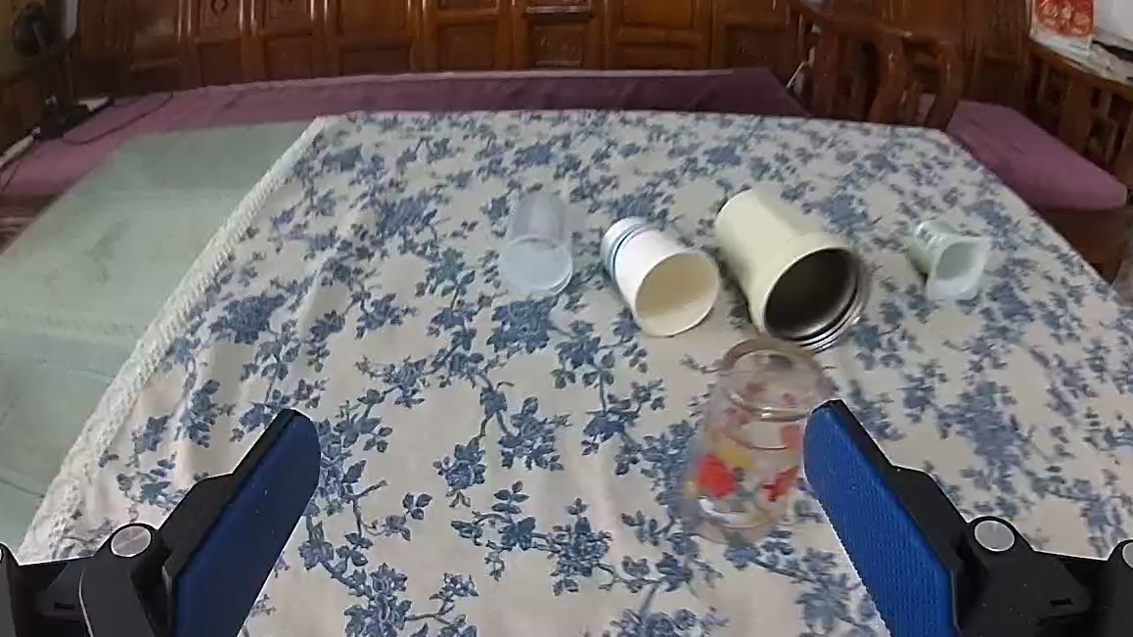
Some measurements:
Question: Hey, how would you shift the frosted plastic cup at (534, 258) so it ends up where the small white cup at (670, 285) is? Use the camera's left/right, up/down and forward/back.
[A] right: 10.1 centimetres, down: 1.8 centimetres, back: 4.0 centimetres
[B] left: 10.1 centimetres, down: 1.8 centimetres, back: 4.0 centimetres
Answer: [A] right: 10.1 centimetres, down: 1.8 centimetres, back: 4.0 centimetres

Question: Is the small white cup at (670, 285) wider than 3 centimetres across?
[A] Yes
[B] No
Answer: [A] Yes

Question: Compared with 4 centimetres, is the frosted plastic cup at (534, 258) wider?
[A] No
[B] Yes
Answer: [B] Yes

